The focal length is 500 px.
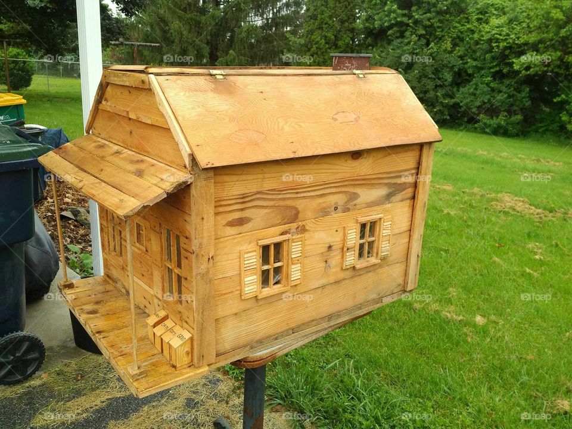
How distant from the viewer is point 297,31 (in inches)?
978

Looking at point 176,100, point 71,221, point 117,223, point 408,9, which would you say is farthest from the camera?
point 408,9

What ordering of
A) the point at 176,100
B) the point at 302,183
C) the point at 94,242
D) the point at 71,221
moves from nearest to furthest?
the point at 176,100, the point at 302,183, the point at 94,242, the point at 71,221

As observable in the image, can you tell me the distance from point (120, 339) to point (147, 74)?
1.29 m

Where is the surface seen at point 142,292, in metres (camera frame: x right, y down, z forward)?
(-0.80, 0.44, 2.77)

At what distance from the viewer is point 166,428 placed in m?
3.80

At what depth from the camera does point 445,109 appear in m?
20.1

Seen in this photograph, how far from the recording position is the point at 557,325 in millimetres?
5367

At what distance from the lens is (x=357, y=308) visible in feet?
9.50

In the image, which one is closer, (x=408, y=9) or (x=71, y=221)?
(x=71, y=221)

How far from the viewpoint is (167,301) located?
246 centimetres

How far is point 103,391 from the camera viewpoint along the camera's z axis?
4.17 metres

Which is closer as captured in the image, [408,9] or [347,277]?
[347,277]

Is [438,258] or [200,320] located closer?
[200,320]

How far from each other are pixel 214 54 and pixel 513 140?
14229 mm

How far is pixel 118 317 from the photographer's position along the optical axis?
8.77 ft

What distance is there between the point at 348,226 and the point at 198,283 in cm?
94

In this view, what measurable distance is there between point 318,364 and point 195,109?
3171 mm

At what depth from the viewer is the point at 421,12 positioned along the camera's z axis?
20.3 m

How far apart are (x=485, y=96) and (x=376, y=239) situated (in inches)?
714

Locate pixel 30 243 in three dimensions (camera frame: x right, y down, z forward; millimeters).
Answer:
(-2597, 293, 5035)

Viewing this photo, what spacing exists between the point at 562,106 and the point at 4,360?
1923 cm

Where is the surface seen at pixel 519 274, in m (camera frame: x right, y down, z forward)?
(3.08, 0.80, 6.55)
